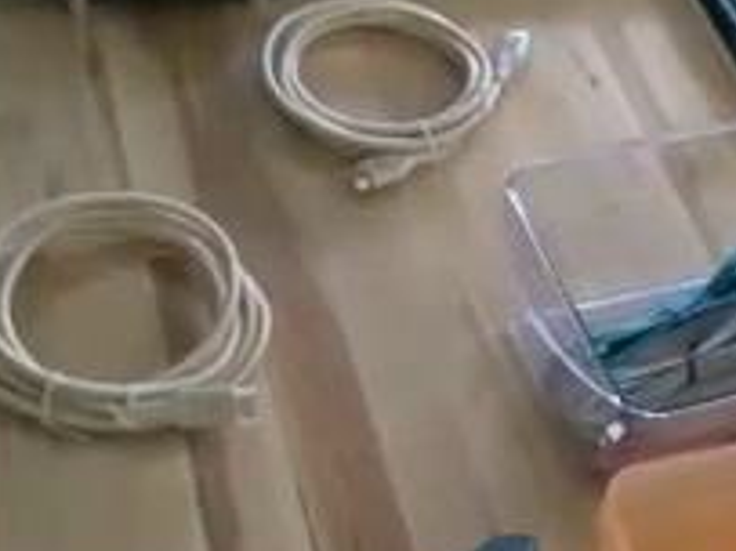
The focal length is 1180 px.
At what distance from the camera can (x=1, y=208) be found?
67.7cm

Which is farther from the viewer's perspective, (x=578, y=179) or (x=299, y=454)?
(x=578, y=179)

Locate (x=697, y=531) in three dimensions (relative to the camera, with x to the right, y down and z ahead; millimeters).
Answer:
(164, 127, 563)

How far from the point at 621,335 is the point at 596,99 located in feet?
0.69

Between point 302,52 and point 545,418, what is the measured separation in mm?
303

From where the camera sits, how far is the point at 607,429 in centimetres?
56.9

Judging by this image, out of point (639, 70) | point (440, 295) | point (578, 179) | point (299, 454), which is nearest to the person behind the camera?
point (299, 454)

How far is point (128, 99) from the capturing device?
2.427 feet

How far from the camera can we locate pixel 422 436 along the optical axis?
1.957 ft

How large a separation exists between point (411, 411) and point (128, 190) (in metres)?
0.21

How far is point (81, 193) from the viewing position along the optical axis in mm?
688

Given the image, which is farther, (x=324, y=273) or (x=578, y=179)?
(x=578, y=179)

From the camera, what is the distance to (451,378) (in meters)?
0.62

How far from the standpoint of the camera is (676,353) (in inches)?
24.68

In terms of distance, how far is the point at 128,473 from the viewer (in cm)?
57.6

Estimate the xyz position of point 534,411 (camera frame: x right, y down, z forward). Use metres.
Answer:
(0.088, 0.071, 0.610)

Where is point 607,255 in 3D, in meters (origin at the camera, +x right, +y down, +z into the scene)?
(0.143, -0.012, 0.689)

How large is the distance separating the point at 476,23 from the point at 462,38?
0.05 metres

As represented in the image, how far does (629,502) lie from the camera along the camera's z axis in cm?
52.6

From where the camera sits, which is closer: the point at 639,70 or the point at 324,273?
the point at 324,273

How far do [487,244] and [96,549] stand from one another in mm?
272

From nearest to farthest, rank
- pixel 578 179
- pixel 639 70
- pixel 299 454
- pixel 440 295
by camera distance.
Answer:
pixel 299 454 < pixel 440 295 < pixel 578 179 < pixel 639 70

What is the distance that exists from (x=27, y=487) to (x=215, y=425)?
0.284 feet
